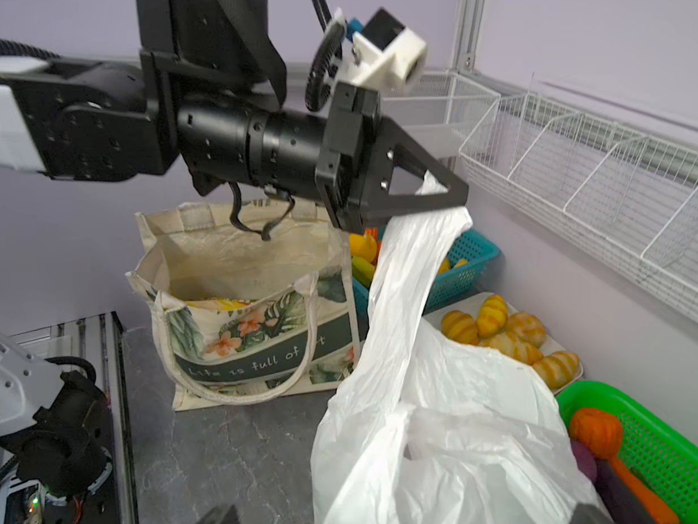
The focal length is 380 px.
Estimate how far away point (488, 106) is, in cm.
72.1
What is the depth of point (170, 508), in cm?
47.7
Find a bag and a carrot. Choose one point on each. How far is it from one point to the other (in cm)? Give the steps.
Bag: pixel (252, 309), depth ≈ 44.2 cm
Carrot: pixel (658, 509), depth ≈ 50.1 cm
Gap across the image ≈ 56.8 cm
Depth gap = 50.1 - 44.2 = 5.9 cm
Straight-line distance = sqrt(gap across the image^2 + depth gap^2) = sqrt(56.8^2 + 5.9^2) = 57.1 cm
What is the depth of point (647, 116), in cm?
54.3
